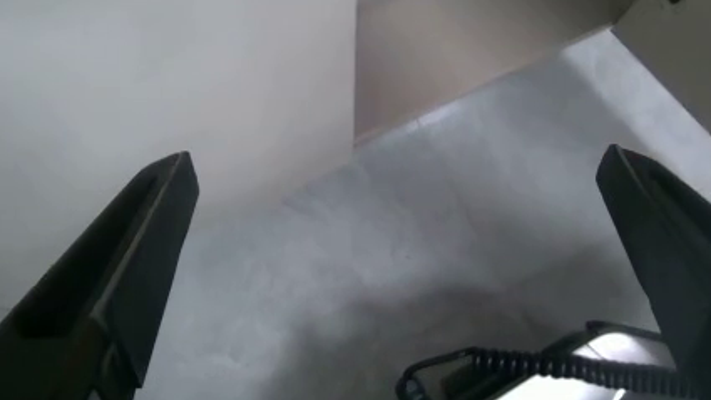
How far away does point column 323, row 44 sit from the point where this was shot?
428 mm.
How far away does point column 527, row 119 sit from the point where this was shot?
783 mm.
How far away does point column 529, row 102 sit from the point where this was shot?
789 mm.
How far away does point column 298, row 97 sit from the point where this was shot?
487 mm.
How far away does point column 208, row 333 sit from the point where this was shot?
690 mm.
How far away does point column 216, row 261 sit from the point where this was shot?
711 mm.
